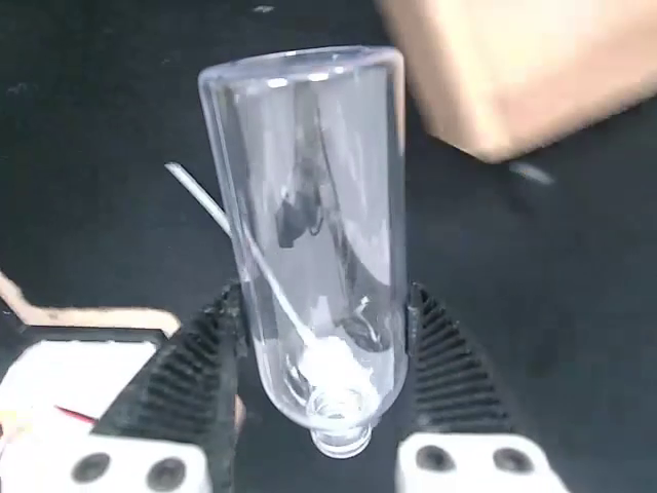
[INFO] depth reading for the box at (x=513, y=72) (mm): 185
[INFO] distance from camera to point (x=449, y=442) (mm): 102
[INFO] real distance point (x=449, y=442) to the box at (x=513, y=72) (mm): 146
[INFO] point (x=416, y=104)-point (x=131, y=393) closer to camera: point (x=131, y=393)
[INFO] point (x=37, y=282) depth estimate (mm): 196
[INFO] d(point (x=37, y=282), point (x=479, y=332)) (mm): 199
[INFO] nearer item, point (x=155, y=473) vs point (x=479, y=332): point (x=155, y=473)
